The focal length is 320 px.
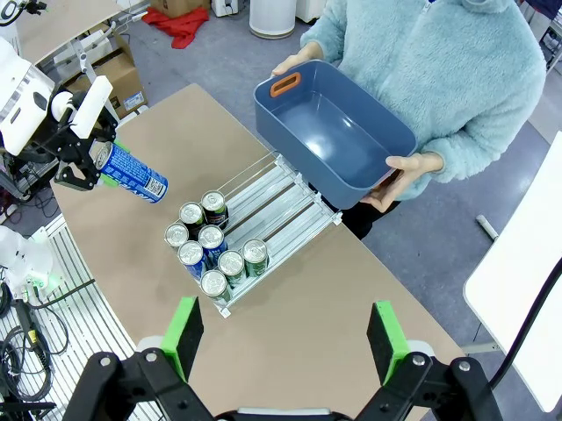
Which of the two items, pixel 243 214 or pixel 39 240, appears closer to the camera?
pixel 243 214

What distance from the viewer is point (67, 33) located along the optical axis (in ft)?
3.779

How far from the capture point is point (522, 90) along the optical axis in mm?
415

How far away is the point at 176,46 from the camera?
2314 millimetres

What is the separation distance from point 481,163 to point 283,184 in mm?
502

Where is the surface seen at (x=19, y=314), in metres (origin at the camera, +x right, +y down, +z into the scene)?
(-0.822, 0.309, 0.717)

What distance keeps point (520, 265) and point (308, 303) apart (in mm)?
703

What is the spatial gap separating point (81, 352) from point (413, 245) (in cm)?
174.8

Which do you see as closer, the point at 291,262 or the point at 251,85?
the point at 291,262

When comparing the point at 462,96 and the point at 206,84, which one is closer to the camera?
the point at 462,96

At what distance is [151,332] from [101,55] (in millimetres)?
1990

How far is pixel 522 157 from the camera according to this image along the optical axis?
6.972 ft

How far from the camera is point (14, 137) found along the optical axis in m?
0.254

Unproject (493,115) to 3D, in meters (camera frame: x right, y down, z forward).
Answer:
(0.418, -0.199, 0.498)

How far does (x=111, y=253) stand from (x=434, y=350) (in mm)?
863

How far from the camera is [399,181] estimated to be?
1.793 feet

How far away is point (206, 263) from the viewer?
0.665 meters

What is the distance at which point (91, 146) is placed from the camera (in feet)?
1.410

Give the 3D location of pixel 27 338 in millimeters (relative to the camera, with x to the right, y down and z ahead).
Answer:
(-782, 377, 699)

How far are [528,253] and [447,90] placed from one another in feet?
2.263

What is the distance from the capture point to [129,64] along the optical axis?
1.719m

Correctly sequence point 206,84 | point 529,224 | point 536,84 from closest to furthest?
1. point 536,84
2. point 529,224
3. point 206,84

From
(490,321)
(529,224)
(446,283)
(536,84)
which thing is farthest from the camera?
(446,283)
